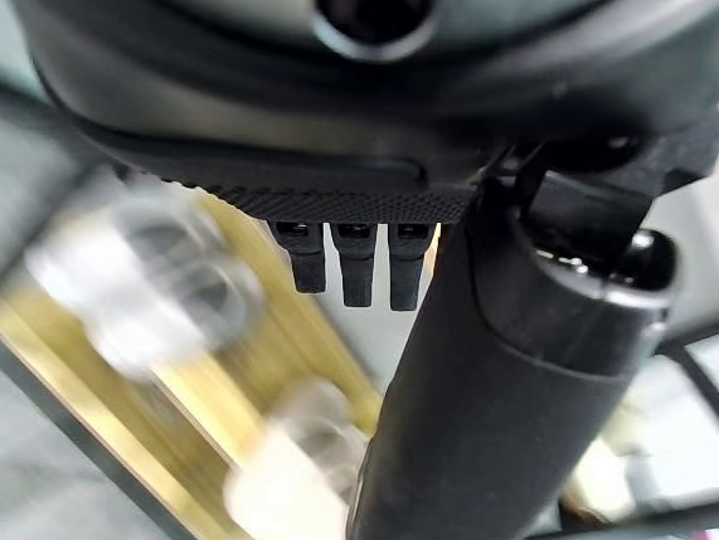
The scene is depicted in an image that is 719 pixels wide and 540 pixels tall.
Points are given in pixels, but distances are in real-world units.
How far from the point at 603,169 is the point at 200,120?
57 millimetres

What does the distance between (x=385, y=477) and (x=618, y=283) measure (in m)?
0.070

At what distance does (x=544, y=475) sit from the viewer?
7.3cm

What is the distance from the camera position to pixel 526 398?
6.4 centimetres

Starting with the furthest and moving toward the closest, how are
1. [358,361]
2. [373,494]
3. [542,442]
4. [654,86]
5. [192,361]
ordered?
[358,361], [192,361], [373,494], [542,442], [654,86]

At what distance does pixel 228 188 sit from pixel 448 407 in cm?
5.8

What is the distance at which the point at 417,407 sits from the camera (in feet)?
0.258

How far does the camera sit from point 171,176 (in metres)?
0.066

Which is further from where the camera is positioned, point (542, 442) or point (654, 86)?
point (542, 442)

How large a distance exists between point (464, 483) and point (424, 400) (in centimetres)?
2.1

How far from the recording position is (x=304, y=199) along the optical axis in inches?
3.04

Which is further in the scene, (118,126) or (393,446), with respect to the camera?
(393,446)

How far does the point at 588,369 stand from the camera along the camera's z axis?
5.8 centimetres

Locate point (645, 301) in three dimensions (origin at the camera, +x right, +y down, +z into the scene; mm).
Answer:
(42, 5, 52)

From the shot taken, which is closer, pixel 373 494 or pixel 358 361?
pixel 373 494

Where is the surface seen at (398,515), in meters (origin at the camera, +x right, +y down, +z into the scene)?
(0.010, 0.063, 0.094)

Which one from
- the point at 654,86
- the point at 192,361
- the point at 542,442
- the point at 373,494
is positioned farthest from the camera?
the point at 192,361

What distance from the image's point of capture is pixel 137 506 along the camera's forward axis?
592 mm

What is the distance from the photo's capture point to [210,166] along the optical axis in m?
0.062

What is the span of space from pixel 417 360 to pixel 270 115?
2.06 inches

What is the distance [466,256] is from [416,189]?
0.55 inches

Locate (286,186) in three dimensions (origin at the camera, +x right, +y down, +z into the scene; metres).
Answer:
(-0.013, -0.014, 0.068)

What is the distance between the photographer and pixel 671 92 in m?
0.046
